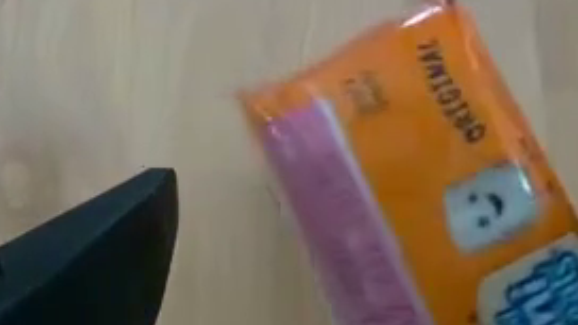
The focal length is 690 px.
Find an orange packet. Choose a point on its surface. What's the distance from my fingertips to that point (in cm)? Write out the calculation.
Where the fingertips would meet: pixel (384, 201), depth: about 11.0 cm
Orange packet: pixel (453, 255), depth: about 10.2 cm
Forward = object depth - fingertip depth = 10.2 - 11.0 = -0.8 cm
Right of the fingertips: about 1.0 cm
Down from the fingertips: about 0.7 cm
Straight-line distance = sqrt(forward^2 + right^2 + down^2) = sqrt((-0.8)^2 + 1.0^2 + 0.7^2) = 1.5 cm
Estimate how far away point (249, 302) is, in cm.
21.8
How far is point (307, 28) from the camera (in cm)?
24.1
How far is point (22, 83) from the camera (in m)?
0.230
